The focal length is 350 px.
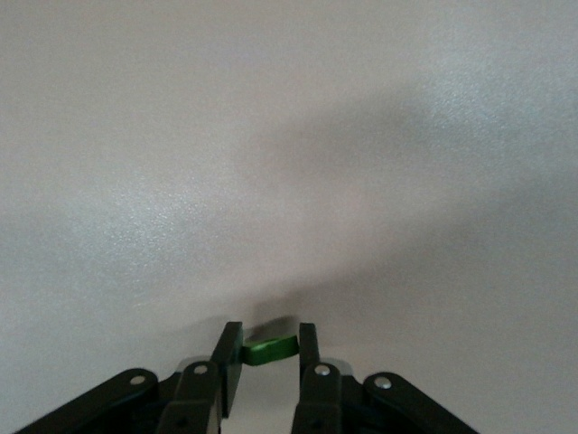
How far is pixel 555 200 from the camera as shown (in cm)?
16.1

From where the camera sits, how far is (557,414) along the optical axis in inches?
6.82

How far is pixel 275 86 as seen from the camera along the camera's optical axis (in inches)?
6.26

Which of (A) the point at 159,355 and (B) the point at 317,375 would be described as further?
(A) the point at 159,355

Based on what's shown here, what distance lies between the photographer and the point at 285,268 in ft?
0.555

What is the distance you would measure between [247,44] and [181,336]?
0.143 m

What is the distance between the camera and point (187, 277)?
0.172 metres

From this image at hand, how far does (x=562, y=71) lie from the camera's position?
15.4cm

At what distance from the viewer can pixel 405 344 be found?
0.172 meters

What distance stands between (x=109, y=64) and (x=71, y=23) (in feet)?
0.079

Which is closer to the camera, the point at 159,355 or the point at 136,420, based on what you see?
the point at 136,420

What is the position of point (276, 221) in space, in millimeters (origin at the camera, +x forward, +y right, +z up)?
(167, -7, 0)

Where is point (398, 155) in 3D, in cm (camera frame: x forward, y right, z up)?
(16.1, 4.9, 3.0)

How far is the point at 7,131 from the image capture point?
166mm

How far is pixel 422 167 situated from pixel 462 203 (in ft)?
0.084

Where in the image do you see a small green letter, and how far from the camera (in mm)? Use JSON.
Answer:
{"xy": [270, 349], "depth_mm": 151}

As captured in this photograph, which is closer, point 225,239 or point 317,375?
point 317,375

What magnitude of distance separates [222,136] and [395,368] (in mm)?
141
